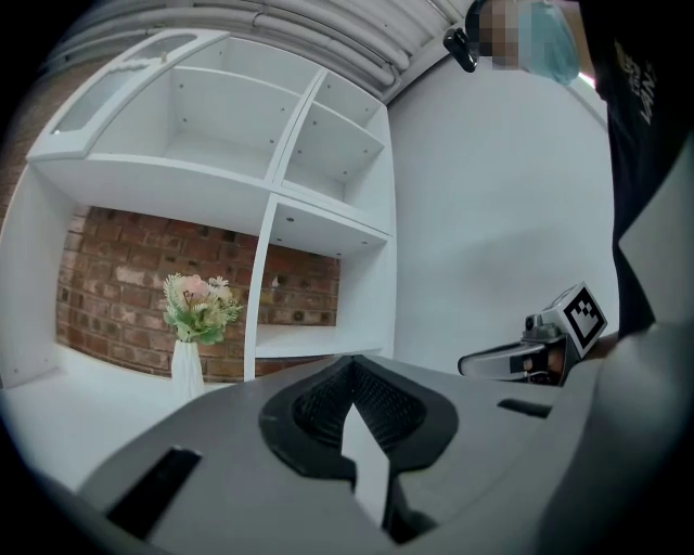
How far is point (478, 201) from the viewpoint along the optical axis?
47.8 centimetres

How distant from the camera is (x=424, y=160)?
70.3 centimetres

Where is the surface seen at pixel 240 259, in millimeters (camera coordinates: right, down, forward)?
(-345, -53, 462)

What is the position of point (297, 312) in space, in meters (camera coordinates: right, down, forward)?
(-0.179, 0.128, 0.549)

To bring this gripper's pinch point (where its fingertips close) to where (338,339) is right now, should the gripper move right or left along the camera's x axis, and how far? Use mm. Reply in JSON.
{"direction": "left", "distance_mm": 30}

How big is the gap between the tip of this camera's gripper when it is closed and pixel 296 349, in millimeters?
171

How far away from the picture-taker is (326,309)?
612 millimetres

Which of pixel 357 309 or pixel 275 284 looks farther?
pixel 275 284

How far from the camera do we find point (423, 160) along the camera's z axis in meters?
0.709

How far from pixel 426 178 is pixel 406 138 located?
1.392ft

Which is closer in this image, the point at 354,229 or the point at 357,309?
the point at 354,229

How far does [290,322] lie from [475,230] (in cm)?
72.9

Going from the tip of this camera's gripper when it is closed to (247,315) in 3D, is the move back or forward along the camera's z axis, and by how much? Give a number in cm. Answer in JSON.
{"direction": "forward", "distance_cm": 9.7}

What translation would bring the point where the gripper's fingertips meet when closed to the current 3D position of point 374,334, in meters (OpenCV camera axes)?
(0.053, 0.086, 0.265)

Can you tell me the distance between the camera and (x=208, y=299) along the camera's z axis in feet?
0.907

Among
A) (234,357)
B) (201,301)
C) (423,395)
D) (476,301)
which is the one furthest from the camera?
(476,301)

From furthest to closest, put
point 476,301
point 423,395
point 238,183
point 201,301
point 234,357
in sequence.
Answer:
point 476,301
point 234,357
point 201,301
point 238,183
point 423,395

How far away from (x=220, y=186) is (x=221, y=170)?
0.033 meters

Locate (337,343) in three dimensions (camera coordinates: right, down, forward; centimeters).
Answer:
(-2.2, 13.1, 30.5)

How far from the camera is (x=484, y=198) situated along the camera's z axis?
0.460m

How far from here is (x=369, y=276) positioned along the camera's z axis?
1.388ft

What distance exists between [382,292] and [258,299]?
263 mm

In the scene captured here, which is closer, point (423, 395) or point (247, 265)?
point (423, 395)

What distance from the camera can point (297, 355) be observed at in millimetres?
239

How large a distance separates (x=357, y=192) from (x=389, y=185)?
156 mm

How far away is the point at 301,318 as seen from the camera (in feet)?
1.821

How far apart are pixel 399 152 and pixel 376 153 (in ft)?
1.961
